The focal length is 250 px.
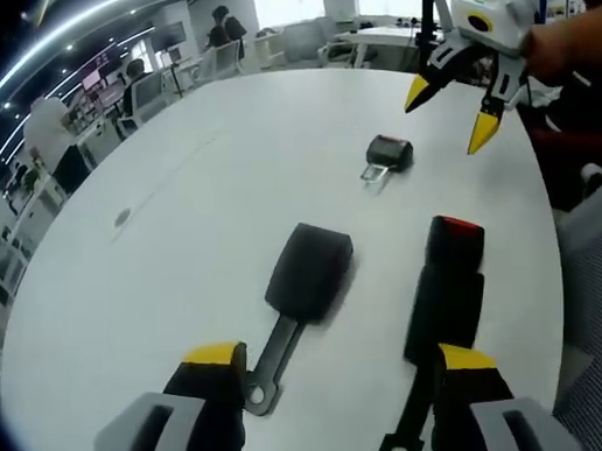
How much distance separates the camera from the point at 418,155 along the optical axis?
0.931 feet

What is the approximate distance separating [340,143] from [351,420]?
32.0 cm

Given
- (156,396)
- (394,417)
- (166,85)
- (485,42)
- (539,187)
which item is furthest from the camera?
(166,85)

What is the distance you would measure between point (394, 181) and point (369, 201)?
0.144ft

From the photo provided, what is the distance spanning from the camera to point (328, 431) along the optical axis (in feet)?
0.41

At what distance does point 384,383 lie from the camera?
0.14 m

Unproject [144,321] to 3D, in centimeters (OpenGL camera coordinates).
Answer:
(-17.0, -9.8, -20.9)

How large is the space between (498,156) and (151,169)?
0.60 metres

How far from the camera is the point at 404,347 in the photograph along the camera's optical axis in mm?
152

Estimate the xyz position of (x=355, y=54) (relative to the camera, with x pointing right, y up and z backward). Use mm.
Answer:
(445, 1601, -1859)

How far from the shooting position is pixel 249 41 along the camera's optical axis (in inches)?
110.10

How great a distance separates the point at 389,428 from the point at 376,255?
5.64 inches

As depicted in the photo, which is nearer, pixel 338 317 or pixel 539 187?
pixel 338 317

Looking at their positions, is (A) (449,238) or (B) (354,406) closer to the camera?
(B) (354,406)

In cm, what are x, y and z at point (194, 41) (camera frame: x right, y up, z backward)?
(-171.0, 269.2, -267.2)

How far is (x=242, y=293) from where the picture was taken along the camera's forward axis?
21.1cm

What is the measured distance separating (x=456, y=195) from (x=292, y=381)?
0.800 ft

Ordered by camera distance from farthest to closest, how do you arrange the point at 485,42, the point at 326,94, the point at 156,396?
the point at 326,94
the point at 485,42
the point at 156,396

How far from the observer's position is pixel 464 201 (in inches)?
8.78

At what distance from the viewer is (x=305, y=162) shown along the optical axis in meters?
0.32

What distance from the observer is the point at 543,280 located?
0.468ft

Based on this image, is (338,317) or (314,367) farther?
(338,317)

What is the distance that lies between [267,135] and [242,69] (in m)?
2.24
